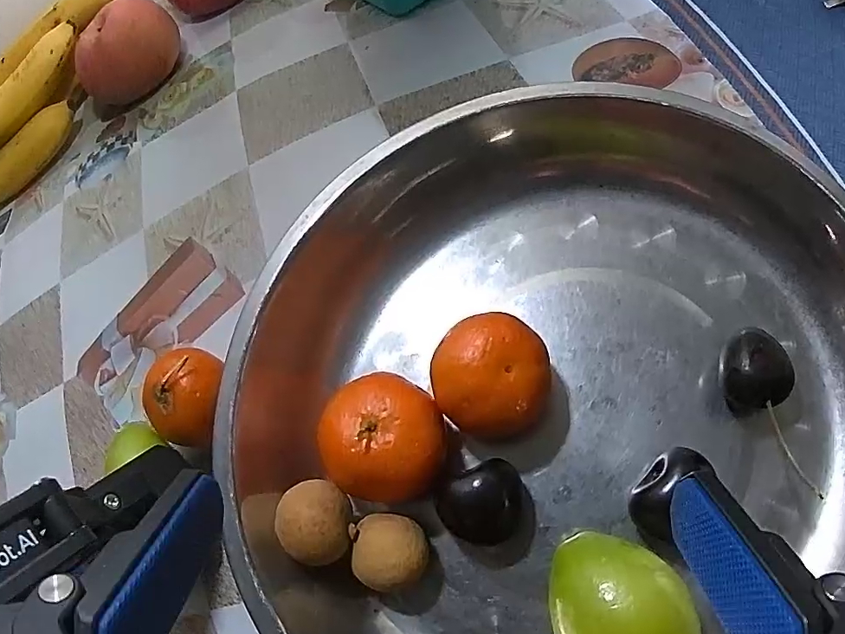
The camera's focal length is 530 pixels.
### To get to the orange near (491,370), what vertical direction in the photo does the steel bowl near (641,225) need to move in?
down

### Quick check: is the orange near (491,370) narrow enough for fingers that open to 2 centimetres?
No.

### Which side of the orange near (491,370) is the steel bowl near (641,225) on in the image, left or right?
right

